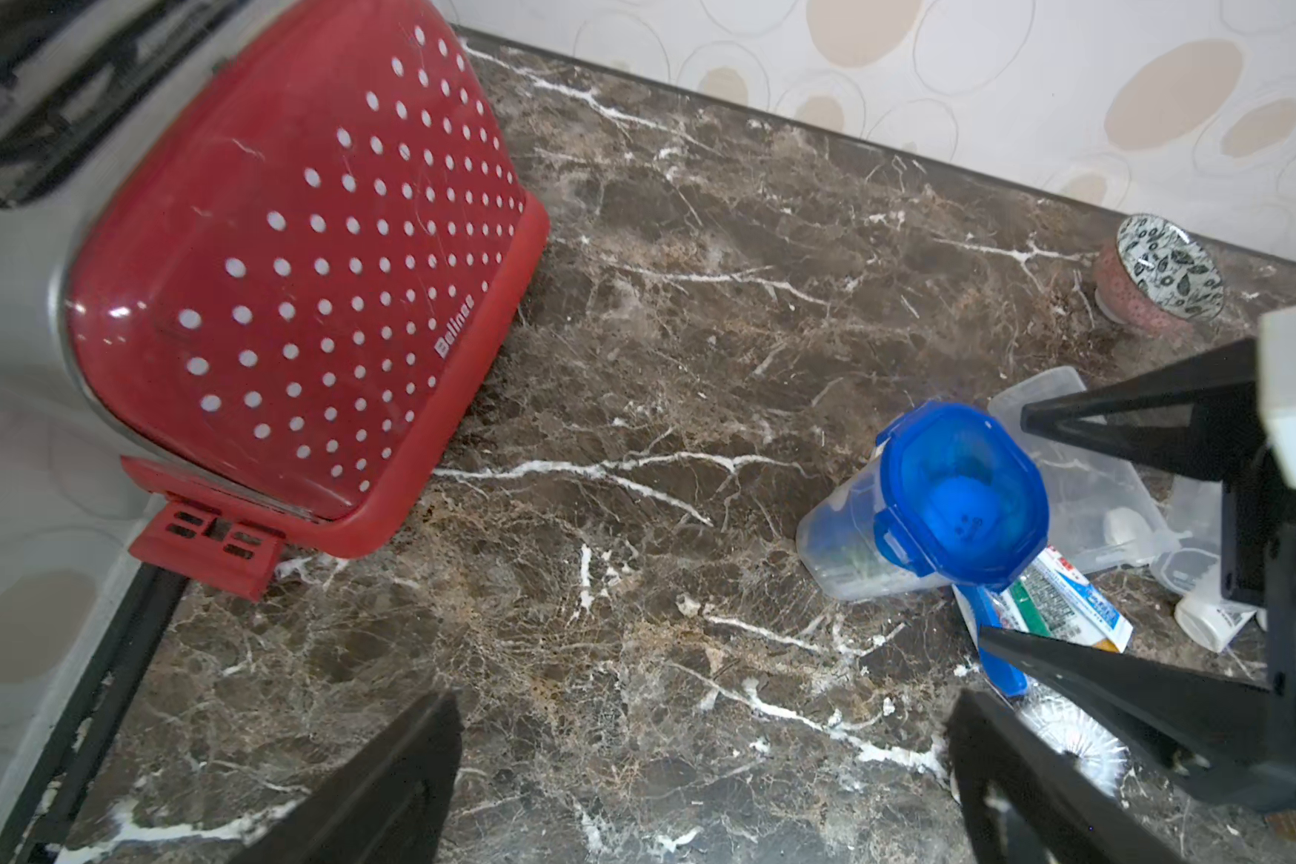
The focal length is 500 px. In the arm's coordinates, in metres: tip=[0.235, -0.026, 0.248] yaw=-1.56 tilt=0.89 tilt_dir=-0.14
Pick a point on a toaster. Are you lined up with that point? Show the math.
Toaster: pixel (293, 272)
Going straight down, the gripper lands at: (634, 686)
Gap right in the image ≈ -0.160 m
Gap up in the image ≈ 0.154 m
Image right, in the arm's axes = (cos(yaw), sin(yaw)) = (cos(-1.56), sin(-1.56)) = (0.011, -1.000)
Image up, in the arm's axes = (-sin(yaw), cos(yaw)) = (1.000, 0.011)
Move = gap right × image right + gap up × image up = -0.160 × (0.011, -1.000) + 0.154 × (1.000, 0.011) = (0.152, 0.162) m
New position = tip + move = (0.235, -0.026) + (0.152, 0.162) = (0.387, 0.136) m
Distance to move = √(0.152² + 0.162²) = 0.222 m
Lined up (within 0.02 m)? 0.222 ≥ 0.02, so no
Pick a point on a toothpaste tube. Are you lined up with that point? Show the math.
Toothpaste tube: pixel (1070, 604)
Going straight down, the gripper lands at: (634, 686)
Gap right in the image ≈ 0.281 m
Gap up in the image ≈ 0.045 m
Image right, in the arm's axes = (cos(yaw), sin(yaw)) = (cos(-1.56), sin(-1.56)) = (0.011, -1.000)
Image up, in the arm's axes = (-sin(yaw), cos(yaw)) = (1.000, 0.011)
Move = gap right × image right + gap up × image up = 0.281 × (0.011, -1.000) + 0.045 × (1.000, 0.011) = (0.048, -0.281) m
New position = tip + move = (0.235, -0.026) + (0.048, -0.281) = (0.283, -0.307) m
Distance to move = √(0.048² + (-0.281)²) = 0.285 m
Lined up (within 0.02 m)? 0.285 ≥ 0.02, so no
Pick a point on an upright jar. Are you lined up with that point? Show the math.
Upright jar: pixel (839, 534)
Going straight down, the gripper lands at: (634, 686)
Gap right in the image ≈ 0.115 m
Gap up in the image ≈ 0.079 m
Image right, in the arm's axes = (cos(yaw), sin(yaw)) = (cos(-1.56), sin(-1.56)) = (0.011, -1.000)
Image up, in the arm's axes = (-sin(yaw), cos(yaw)) = (1.000, 0.011)
Move = gap right × image right + gap up × image up = 0.115 × (0.011, -1.000) + 0.079 × (1.000, 0.011) = (0.080, -0.114) m
New position = tip + move = (0.235, -0.026) + (0.080, -0.114) = (0.315, -0.140) m
Distance to move = √(0.080² + (-0.114)²) = 0.139 m
Lined up (within 0.02 m)? 0.139 ≥ 0.02, so no
